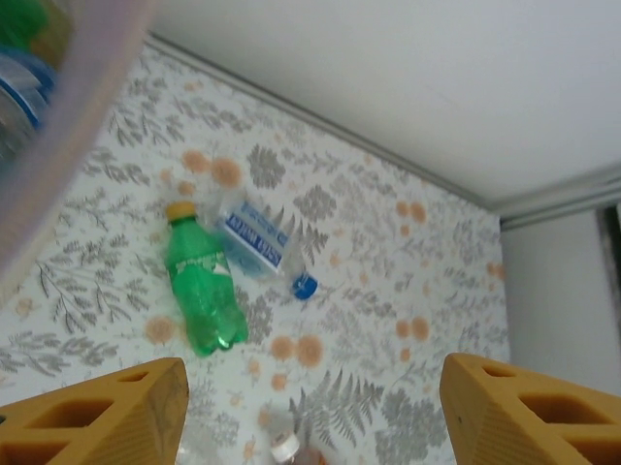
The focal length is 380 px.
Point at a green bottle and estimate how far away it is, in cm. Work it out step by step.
Pixel: (204, 290)
Endpoints: (175, 202), (223, 349)
Size in the image = sqrt((223 - 175)^2 + (349 - 202)^2) = 155 px
True size: about 15.7 cm
Depth = focal length * true size / size in the image = 380 * 15.7 / 155 = 38.5 cm
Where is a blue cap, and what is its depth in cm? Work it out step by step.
Pixel: (305, 286)
Endpoints: (295, 295), (313, 277)
Size in the image = sqrt((313 - 295)^2 + (295 - 277)^2) = 25 px
True size: about 3.0 cm
Depth = focal length * true size / size in the image = 380 * 3.0 / 25 = 45.6 cm
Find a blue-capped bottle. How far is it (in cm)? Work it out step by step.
Pixel: (268, 254)
Endpoints: (244, 272), (281, 230)
Size in the image = sqrt((281 - 244)^2 + (272 - 230)^2) = 56 px
True size: about 6.6 cm
Depth = focal length * true size / size in the image = 380 * 6.6 / 56 = 44.8 cm
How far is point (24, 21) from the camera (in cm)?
20.3
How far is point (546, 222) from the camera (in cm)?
83.9
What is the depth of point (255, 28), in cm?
49.3
